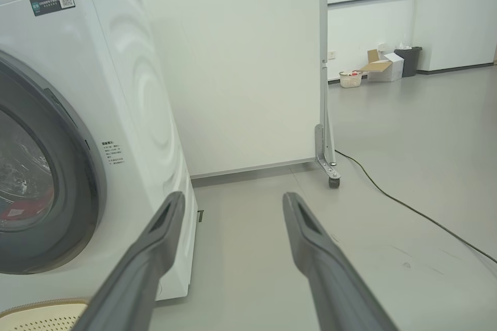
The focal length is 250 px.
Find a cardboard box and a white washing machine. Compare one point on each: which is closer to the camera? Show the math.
Cardboard box: at (386, 70), depth ≈ 242.4 cm
White washing machine: at (31, 172), depth ≈ 48.7 cm
Comparison: 48.7 < 242.4
Closer: white washing machine
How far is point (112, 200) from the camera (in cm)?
48.3
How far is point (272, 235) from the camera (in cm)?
80.5
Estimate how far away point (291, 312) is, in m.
0.56
